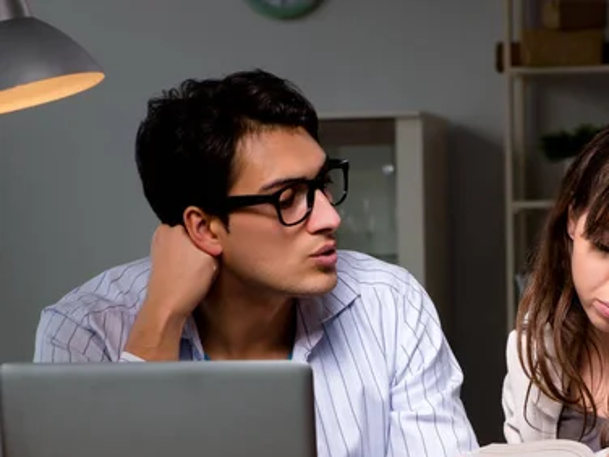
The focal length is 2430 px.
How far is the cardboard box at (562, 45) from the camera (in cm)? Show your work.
Edges: (519, 47), (603, 47)
Actual size ≈ 25.3 cm
Size in pixels = 603 − 519 = 84 px
Depth = focal length × actual size ÷ size in pixels = 2430 × 25.3 ÷ 84 = 731.9 cm
